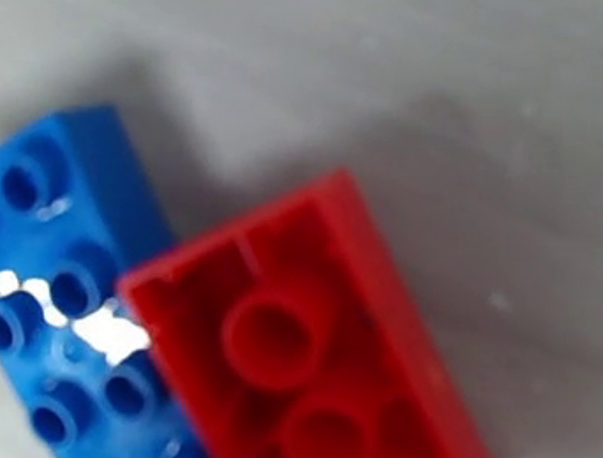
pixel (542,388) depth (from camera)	110 millimetres
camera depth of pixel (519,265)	106 millimetres
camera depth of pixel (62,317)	101 millimetres
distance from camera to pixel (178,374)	95 millimetres
